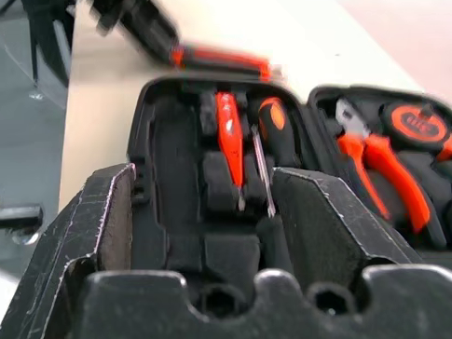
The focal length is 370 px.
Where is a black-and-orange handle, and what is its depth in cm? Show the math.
Pixel: (195, 57)
Endpoints: (170, 54), (270, 69)
Apparent span = √((270 - 170)² + (69 - 54)²) = 101 px
Actual span ≈ 9.9 cm
Depth = focal length · actual span / apparent span = 370 · 9.9 / 101 = 36.3 cm
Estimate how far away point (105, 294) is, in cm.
6.3
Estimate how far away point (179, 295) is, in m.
0.062
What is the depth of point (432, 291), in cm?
6.1
